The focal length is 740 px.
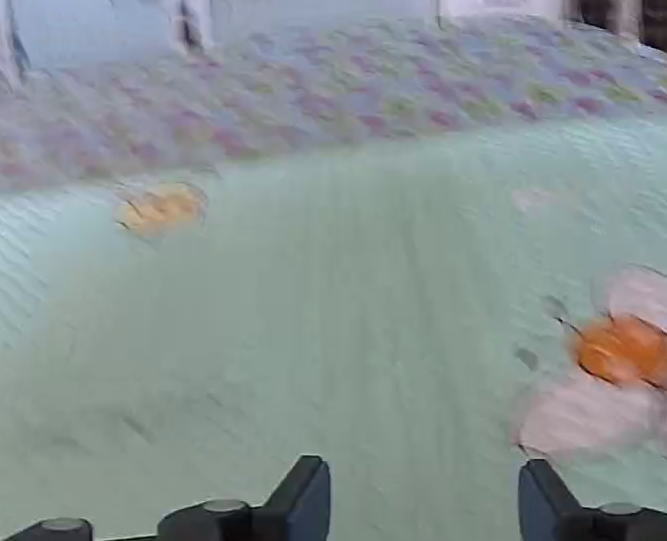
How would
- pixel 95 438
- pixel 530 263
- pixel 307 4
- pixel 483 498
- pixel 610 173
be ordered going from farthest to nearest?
1. pixel 307 4
2. pixel 610 173
3. pixel 530 263
4. pixel 95 438
5. pixel 483 498

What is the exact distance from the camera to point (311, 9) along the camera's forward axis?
2.159 m

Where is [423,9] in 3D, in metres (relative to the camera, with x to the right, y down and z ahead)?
(0.257, -0.791, 2.147)

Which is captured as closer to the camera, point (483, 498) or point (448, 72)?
point (483, 498)

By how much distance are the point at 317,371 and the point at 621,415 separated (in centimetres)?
16.2

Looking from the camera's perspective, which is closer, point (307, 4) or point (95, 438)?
point (95, 438)

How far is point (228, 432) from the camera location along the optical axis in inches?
14.35

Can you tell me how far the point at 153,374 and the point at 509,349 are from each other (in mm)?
202

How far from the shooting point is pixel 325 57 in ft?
3.700

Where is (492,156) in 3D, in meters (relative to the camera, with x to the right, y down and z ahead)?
(0.143, -0.105, 0.661)

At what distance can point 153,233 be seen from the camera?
23.69 inches

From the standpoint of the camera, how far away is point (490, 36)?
1.165 m

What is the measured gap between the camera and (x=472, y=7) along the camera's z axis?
212.7 centimetres

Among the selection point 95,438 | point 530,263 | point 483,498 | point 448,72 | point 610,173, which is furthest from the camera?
point 448,72

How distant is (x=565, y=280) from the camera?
453mm

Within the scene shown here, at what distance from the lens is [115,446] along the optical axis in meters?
0.363

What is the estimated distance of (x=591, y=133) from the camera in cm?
68.5

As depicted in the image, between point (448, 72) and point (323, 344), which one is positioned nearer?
point (323, 344)

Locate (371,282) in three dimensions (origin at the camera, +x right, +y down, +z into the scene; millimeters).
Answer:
(25, 8, 485)

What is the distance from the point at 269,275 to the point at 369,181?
0.175 metres

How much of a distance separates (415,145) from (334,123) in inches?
5.39

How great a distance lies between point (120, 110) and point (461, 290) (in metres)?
0.731

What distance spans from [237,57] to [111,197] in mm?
609
